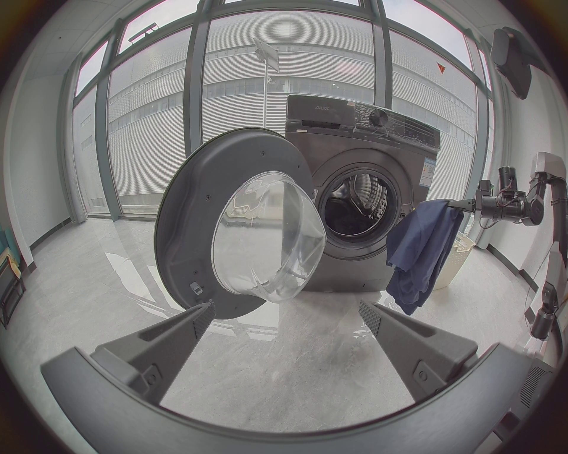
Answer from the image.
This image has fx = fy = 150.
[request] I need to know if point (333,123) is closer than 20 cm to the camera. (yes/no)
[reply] No
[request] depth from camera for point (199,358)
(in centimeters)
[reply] I'd estimate 42.3 cm.
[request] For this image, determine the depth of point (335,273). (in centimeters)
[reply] Estimated at 68.3 cm.
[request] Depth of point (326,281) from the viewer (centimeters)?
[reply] The depth is 70.8 cm.
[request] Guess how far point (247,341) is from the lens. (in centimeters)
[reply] 51.9 cm or so.
